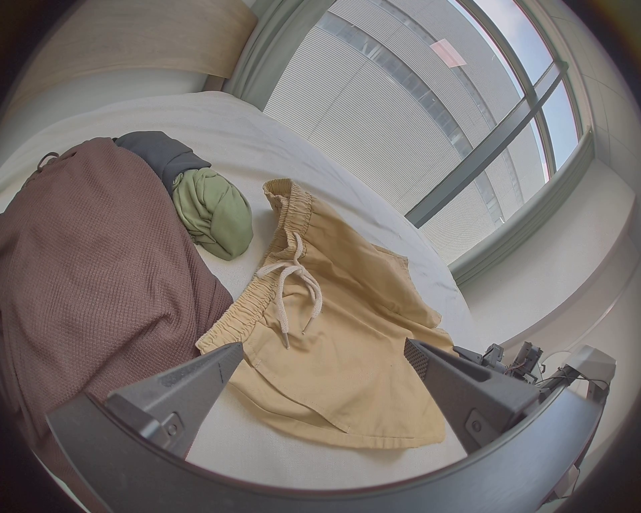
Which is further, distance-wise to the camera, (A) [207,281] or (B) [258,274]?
(B) [258,274]

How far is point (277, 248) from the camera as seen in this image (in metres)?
0.224

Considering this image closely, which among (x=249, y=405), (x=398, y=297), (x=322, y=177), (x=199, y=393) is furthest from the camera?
(x=322, y=177)

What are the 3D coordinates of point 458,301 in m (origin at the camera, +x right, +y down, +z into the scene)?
(0.786, 0.255, 0.803)

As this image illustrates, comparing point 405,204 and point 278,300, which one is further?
point 405,204

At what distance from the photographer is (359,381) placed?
0.192m

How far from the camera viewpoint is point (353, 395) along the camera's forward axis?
0.171m

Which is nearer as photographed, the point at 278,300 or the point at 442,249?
the point at 278,300

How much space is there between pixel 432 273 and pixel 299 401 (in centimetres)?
79.0

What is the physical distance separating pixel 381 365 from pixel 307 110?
125.3 cm

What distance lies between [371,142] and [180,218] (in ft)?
3.964

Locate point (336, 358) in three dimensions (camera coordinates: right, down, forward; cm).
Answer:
(1.9, 12.8, 19.6)

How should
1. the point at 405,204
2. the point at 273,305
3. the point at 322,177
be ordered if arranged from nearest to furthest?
1. the point at 273,305
2. the point at 322,177
3. the point at 405,204

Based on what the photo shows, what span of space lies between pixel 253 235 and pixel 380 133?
1.159m

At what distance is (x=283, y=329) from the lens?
6.58 inches

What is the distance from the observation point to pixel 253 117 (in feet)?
1.957

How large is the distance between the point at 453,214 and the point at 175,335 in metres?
1.692

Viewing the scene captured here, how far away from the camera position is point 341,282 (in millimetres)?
258

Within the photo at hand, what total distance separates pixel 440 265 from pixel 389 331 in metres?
0.983

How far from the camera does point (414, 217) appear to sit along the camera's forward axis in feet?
4.198

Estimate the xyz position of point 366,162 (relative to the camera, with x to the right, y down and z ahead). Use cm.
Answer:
(32.3, -65.8, 109.3)

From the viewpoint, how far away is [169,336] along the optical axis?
95mm

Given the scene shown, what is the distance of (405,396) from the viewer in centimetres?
21.0
